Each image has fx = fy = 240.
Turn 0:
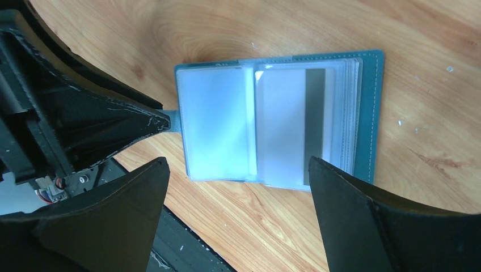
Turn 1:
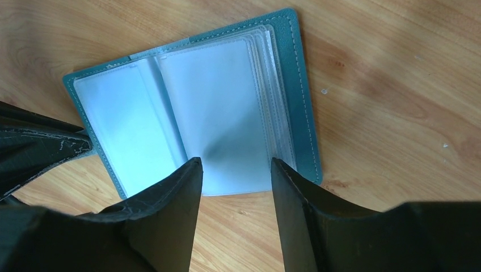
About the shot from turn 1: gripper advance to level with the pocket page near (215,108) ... 2.1 centimetres
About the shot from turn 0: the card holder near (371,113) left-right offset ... right by 9.6 centimetres
